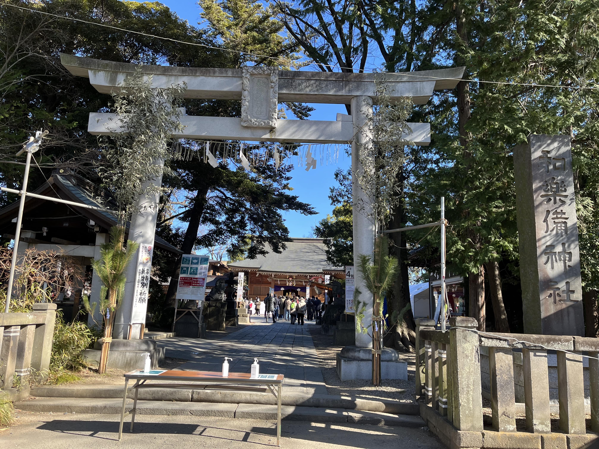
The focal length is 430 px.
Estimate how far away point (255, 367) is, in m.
4.77
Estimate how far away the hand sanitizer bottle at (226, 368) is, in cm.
477.3
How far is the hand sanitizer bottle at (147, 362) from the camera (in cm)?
480.1
